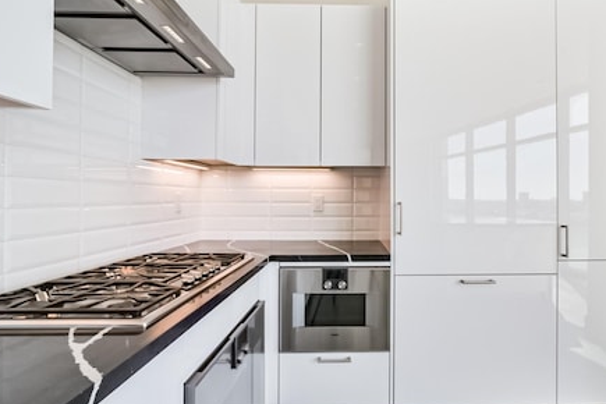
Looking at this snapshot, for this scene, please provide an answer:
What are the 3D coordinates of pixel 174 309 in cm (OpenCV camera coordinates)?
(-31, 26, 122)

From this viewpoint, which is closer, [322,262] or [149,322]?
[149,322]

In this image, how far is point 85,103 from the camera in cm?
187

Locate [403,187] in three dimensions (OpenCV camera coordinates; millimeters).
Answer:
(501, -73, 2324)

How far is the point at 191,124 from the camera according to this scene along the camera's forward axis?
2.35 meters

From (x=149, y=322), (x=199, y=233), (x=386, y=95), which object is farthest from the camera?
(x=199, y=233)

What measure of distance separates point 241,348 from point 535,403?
1570mm

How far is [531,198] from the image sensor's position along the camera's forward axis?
227cm

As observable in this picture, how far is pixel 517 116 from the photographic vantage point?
2.28m

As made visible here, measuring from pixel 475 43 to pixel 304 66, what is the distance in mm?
922

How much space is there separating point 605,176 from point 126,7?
7.35 ft

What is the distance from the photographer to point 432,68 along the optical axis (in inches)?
90.9

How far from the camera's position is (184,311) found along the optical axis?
121 cm

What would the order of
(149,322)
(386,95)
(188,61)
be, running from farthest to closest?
1. (386,95)
2. (188,61)
3. (149,322)

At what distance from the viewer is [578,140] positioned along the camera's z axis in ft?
7.43

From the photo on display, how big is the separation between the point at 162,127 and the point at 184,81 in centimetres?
24

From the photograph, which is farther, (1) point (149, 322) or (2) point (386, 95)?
(2) point (386, 95)

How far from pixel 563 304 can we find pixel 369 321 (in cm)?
98

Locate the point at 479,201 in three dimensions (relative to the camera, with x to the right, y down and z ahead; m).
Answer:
(0.88, 0.00, 2.28)

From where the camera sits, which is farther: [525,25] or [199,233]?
[199,233]

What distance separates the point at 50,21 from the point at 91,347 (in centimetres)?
68

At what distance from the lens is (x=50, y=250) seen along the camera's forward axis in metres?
1.67

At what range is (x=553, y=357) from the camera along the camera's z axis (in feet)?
7.51
